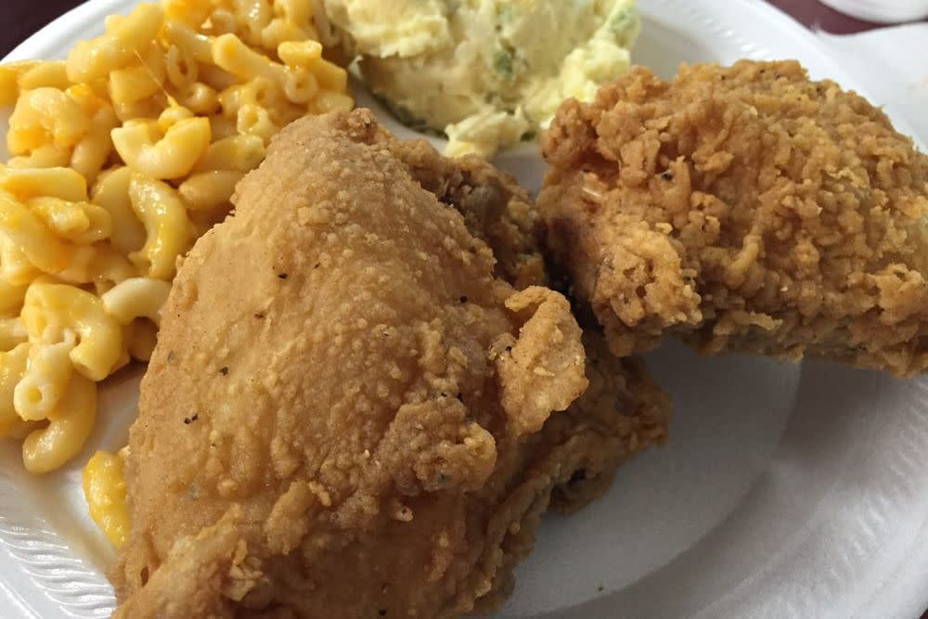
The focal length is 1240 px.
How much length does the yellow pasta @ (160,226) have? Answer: 25 mm
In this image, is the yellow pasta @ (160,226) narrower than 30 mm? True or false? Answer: true
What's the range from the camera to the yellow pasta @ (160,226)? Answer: 308 mm
